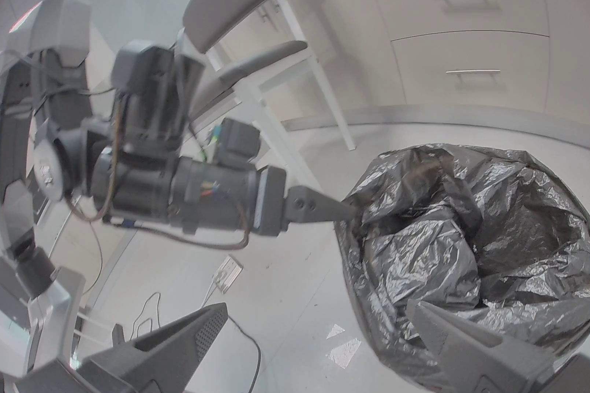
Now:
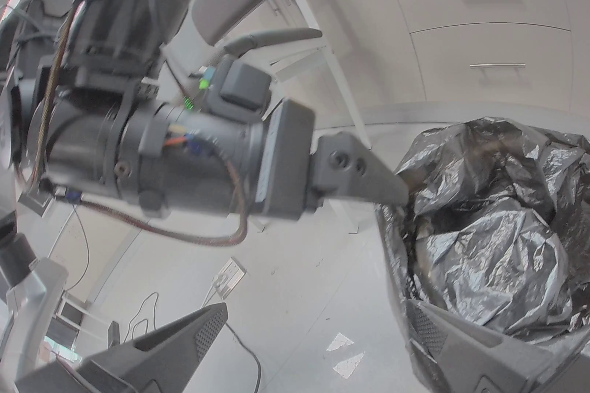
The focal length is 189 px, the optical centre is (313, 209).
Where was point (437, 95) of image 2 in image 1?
[416, 99]
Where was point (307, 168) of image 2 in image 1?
[281, 207]
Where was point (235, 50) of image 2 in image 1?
[229, 79]
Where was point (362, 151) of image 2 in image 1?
[313, 196]
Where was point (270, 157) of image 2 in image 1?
[263, 201]
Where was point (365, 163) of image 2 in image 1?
[315, 203]
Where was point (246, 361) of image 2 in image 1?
[247, 346]
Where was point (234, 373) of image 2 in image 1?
[237, 358]
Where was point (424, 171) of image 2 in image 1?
[370, 192]
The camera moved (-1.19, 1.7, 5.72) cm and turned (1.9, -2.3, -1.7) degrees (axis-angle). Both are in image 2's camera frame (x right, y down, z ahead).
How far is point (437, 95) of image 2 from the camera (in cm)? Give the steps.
Match in image 1: (416, 99)
Lens distortion: too large to triangulate
Depth by eye: about 47.7 cm
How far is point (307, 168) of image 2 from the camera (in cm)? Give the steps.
Match in image 1: (281, 207)
Lens distortion: small
Without the rotation = (281, 207) rotated by (-1.9, 2.3, 1.7) degrees = (289, 212)
Parallax in y = 212 - 168 = 44 px
Pixels from centre = 212 - 209 = 3 px
Depth = (focal length * move down - pixels from centre * move ahead) / parallax = (189 * 1.7 - 3 * 5.72) / 44 = (321.3 - 17.16) / 44 = 304.14 / 44 = 6.9 cm
